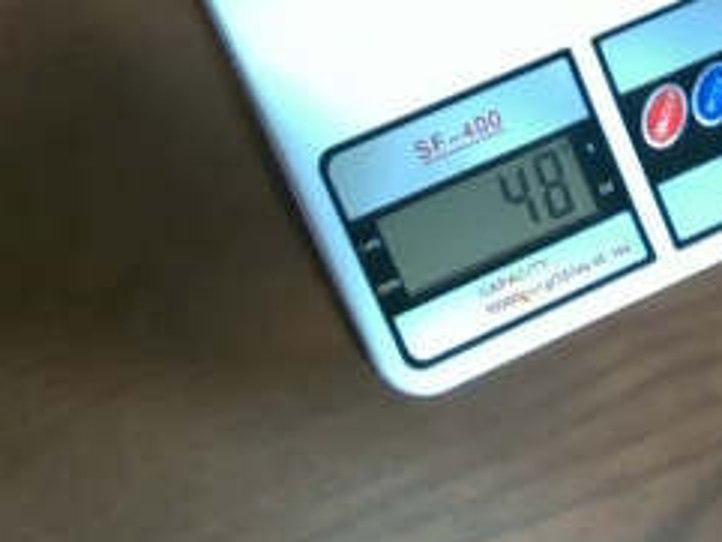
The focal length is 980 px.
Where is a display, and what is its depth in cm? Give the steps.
Location: (522, 196)
Edges: (394, 259), (582, 173)
Span in the image = sqrt((582 - 394)^2 + (259 - 173)^2) = 207 px
True span ≈ 5.0 cm
Distance from the camera = focal length * true span / span in the image = 980 * 5.0 / 207 = 23.7 cm
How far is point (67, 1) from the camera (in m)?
0.240
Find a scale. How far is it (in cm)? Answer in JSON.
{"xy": [564, 64], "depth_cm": 23.2}
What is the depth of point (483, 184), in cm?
22.9
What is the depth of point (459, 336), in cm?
23.0
